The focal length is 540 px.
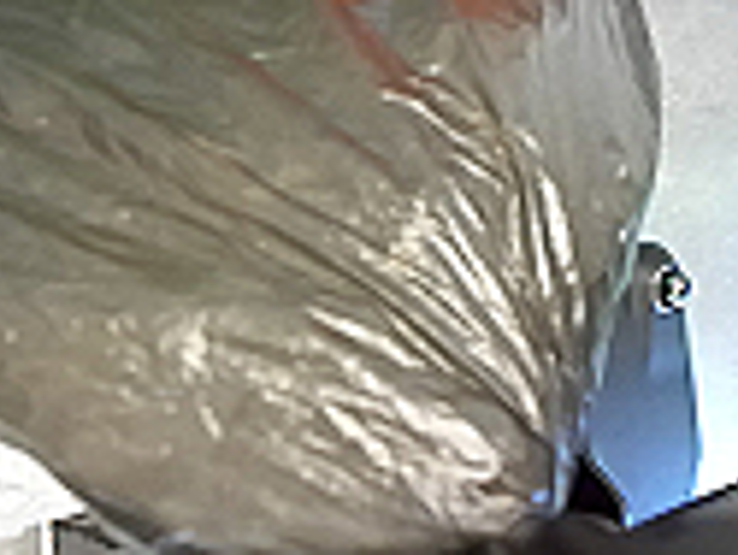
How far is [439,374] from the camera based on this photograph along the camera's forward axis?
0.12 metres

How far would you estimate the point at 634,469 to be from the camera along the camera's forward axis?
552 mm

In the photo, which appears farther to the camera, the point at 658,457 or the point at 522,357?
the point at 658,457

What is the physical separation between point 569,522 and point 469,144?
0.305 ft

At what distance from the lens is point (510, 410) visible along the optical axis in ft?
0.41

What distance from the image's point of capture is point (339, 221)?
13.1 cm

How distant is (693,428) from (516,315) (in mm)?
614

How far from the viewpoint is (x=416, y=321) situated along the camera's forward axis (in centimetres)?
12.7

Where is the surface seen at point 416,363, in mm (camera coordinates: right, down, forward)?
(11, 20, 125)

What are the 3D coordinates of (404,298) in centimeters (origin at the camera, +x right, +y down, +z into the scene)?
(0.8, 0.5, 12.7)

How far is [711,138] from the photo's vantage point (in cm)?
120.9

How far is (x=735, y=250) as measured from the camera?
1286 mm

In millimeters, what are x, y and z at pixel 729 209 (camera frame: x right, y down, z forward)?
(861, -162, 1265)

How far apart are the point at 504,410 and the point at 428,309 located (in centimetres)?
3.0

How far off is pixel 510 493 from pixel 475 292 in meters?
0.05

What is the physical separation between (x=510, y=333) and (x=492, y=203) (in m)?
0.03

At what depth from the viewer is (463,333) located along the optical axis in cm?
12.8

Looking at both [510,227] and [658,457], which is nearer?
[510,227]

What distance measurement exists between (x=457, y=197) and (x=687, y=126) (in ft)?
4.13

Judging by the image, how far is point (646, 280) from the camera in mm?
589
